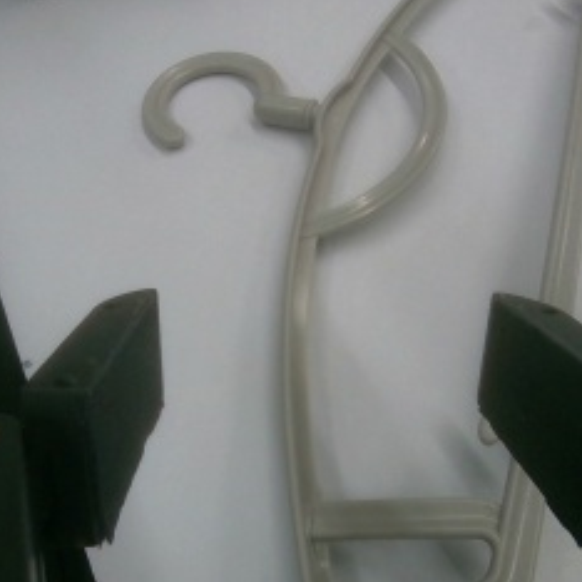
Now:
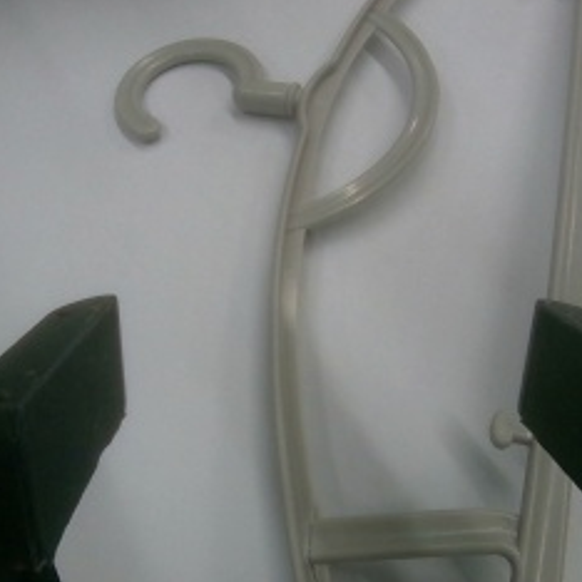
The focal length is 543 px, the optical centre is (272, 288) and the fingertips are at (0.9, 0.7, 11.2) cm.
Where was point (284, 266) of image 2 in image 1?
[297, 271]
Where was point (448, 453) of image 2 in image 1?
[441, 448]
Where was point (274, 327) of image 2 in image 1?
[286, 328]
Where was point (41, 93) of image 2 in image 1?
[72, 97]
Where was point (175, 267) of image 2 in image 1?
[195, 269]
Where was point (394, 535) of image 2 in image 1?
[387, 519]
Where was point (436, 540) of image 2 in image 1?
[425, 524]
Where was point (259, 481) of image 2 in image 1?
[268, 467]
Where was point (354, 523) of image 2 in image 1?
[352, 506]
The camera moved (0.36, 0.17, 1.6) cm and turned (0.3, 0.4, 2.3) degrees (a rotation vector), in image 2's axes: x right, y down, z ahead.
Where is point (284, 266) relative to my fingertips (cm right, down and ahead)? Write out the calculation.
In image 1: (297, 271)
Lens distortion: small
With the camera's turn undone = (297, 271) rotated by (-0.3, -0.4, -2.3) degrees = (293, 273)
Shift in x = 293 - 284 = 9 px, too small to triangulate
Depth by eye ≈ 19.0 cm
Right of the camera = (x - centre x) * depth / focal length = (284 - 272) * 19.0 / 543 = 0.4 cm
Down from the camera = (y - centre y) * depth / focal length = (266 - 288) * 19.0 / 543 = -0.8 cm
From the fingertips = (right, down, depth) - fingertips = (0.4, -0.8, 19.0) - (0.9, 0.7, 11.2) = (-0.5, -1.5, 7.8) cm
Is that point where the fingertips would close? no
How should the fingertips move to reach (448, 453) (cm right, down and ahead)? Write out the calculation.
In image 1: (441, 448)
Lens distortion: small
With the camera's turn undone = (441, 448) rotated by (-0.3, -0.4, -2.3) degrees = (443, 444)
Shift in y = 444 - 453 = -9 px, too small to triangulate
Depth by eye ≈ 16.0 cm
Right of the camera = (x - centre x) * depth / focal length = (448 - 272) * 16.0 / 543 = 5.2 cm
Down from the camera = (y - centre y) * depth / focal length = (453 - 288) * 16.0 / 543 = 4.9 cm
From the fingertips = (right, down, depth) - fingertips = (5.2, 4.9, 16.0) - (0.9, 0.7, 11.2) = (4.3, 4.2, 4.8) cm
Is that point where the fingertips would close? no
